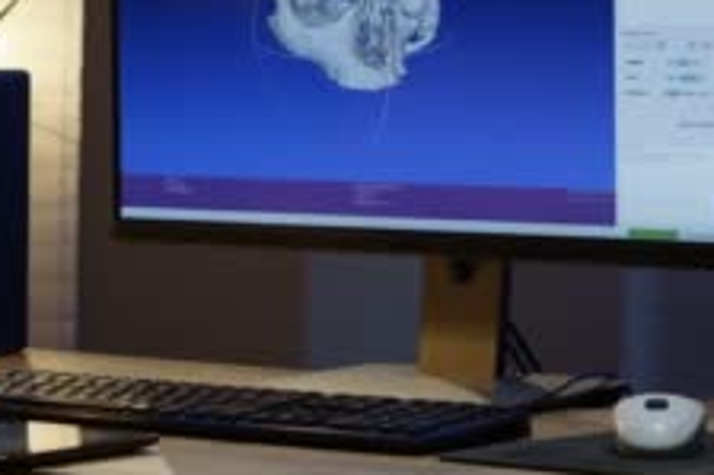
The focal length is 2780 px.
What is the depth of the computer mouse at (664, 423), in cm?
204.1
